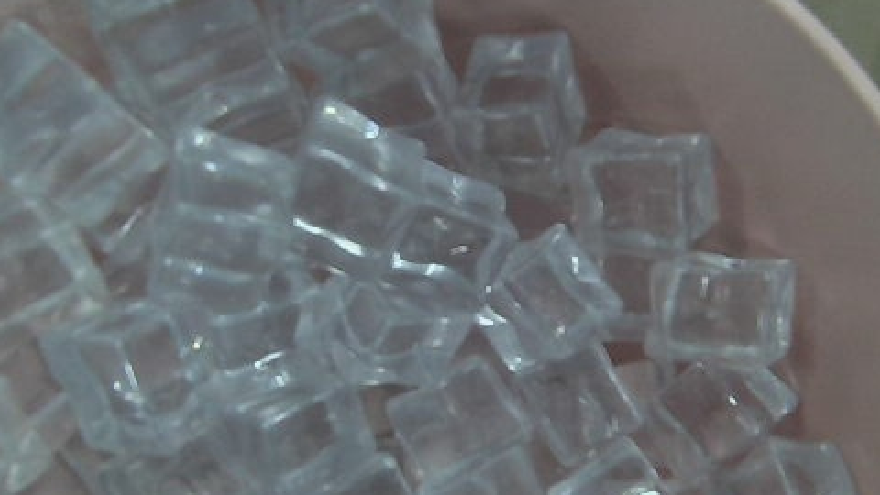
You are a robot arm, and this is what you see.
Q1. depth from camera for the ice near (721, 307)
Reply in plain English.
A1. From the lens, the ice near (721, 307) is about 0.177 m away.

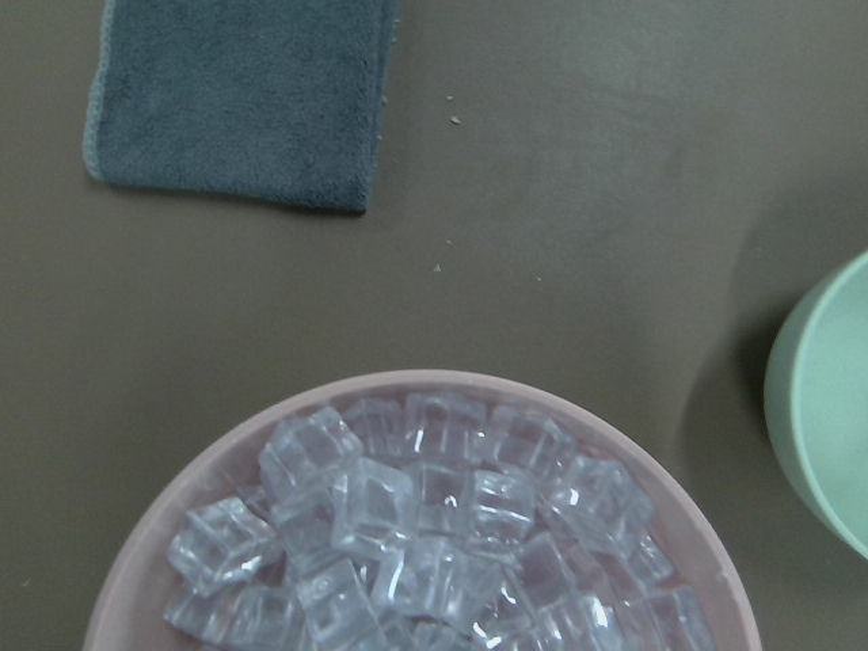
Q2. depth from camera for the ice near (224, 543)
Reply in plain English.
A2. From the lens, the ice near (224, 543) is about 0.195 m away.

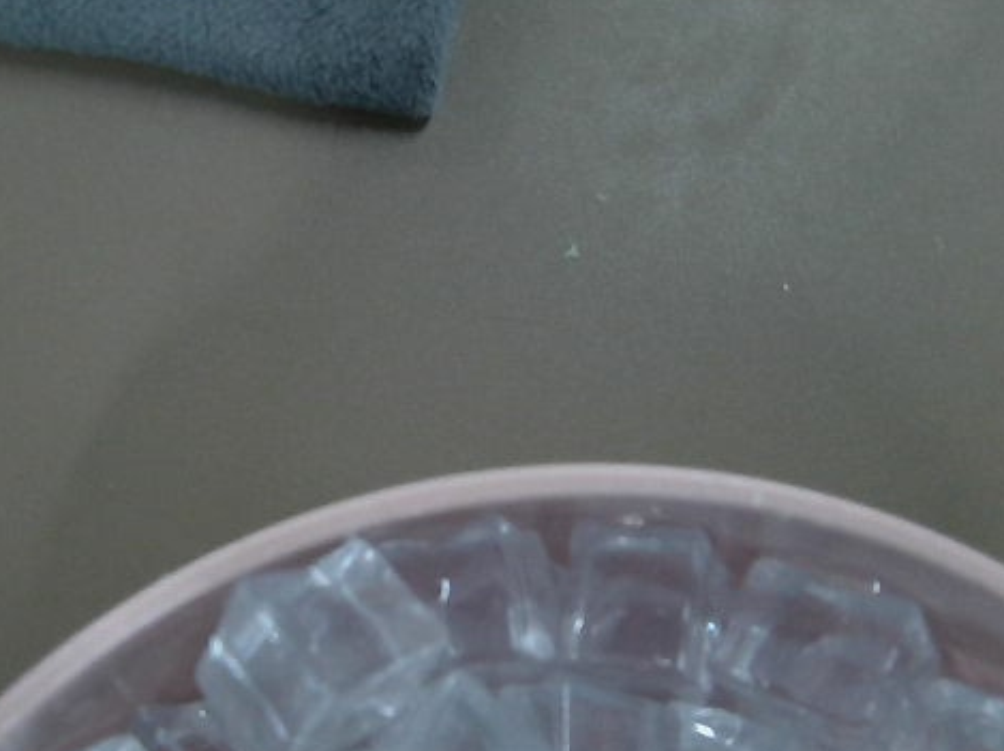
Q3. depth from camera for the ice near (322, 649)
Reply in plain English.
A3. From the lens, the ice near (322, 649) is about 0.152 m away.

